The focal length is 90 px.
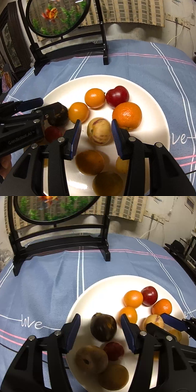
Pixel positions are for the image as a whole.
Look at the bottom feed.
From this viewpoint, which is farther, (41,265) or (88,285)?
(41,265)

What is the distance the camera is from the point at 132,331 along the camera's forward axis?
0.271 ft

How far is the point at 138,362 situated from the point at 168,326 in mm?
169

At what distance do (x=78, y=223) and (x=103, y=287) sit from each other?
872mm

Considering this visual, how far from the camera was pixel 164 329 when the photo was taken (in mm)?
152

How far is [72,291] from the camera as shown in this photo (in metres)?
0.204

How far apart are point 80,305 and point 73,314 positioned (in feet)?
0.067

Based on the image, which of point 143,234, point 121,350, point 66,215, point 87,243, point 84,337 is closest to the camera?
point 121,350

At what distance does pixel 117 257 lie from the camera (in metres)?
0.303

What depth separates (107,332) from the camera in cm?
12.2

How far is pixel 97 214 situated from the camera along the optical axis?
0.593 meters

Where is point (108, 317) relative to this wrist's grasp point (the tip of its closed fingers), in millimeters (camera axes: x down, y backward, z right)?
(5, -6, 14)

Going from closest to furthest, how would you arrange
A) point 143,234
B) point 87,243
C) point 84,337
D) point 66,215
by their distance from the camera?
point 84,337 < point 66,215 < point 87,243 < point 143,234

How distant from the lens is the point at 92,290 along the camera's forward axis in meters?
0.170

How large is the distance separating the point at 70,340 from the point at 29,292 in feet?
0.597

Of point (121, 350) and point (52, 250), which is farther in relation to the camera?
point (52, 250)

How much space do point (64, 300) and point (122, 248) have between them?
1.009 feet

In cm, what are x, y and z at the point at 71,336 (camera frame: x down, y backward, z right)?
(4.2, -8.2, -2.6)

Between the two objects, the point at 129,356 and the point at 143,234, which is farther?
the point at 143,234

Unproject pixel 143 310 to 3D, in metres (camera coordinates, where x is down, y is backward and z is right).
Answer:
(0.036, -0.181, 0.097)

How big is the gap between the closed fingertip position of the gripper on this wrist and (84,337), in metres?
0.046

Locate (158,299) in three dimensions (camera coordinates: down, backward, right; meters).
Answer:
(0.014, -0.189, 0.144)

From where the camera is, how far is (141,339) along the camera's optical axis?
2.75 inches

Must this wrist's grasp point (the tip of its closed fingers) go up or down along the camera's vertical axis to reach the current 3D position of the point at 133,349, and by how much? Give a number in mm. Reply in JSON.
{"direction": "down", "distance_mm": 17}

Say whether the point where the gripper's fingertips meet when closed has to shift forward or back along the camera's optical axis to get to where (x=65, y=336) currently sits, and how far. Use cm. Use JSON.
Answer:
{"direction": "back", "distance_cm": 5.5}

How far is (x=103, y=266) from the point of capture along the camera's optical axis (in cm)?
27.6

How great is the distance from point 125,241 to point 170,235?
42.76 inches
